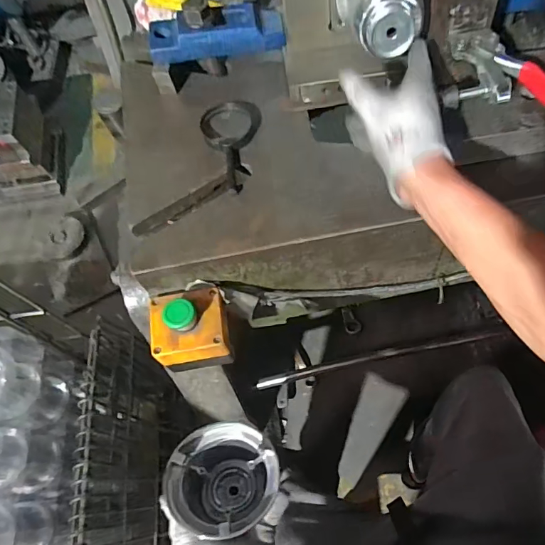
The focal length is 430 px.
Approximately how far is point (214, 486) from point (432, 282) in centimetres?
39.0

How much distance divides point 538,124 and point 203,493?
1.683 feet

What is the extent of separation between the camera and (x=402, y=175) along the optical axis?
363 millimetres

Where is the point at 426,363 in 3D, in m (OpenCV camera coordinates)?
(0.392, 0.233, 1.014)

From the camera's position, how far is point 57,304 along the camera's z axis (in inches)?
54.09

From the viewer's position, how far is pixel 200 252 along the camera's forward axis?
1.585 feet

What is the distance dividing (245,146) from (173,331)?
0.233 m

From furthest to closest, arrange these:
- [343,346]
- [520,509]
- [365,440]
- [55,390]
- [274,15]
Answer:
[343,346]
[365,440]
[55,390]
[274,15]
[520,509]

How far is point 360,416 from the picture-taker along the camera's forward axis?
1080mm

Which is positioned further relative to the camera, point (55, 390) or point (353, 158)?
point (55, 390)

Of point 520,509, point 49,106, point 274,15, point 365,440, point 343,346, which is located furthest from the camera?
point 49,106

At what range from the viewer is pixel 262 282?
1.780 feet

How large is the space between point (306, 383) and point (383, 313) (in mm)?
292

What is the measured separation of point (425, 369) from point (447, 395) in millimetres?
348

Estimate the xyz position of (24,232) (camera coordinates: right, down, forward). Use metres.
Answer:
(-0.771, -0.106, 1.571)

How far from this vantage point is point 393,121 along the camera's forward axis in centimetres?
36.5

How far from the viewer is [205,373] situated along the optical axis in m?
0.827

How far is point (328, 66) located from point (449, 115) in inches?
6.46

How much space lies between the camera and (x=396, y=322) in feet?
3.795

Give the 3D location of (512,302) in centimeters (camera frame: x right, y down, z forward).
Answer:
(19.9, 2.5, 32.7)

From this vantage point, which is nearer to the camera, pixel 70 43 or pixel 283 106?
pixel 283 106

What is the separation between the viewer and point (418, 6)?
442 mm

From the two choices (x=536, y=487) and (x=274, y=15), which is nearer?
(x=536, y=487)
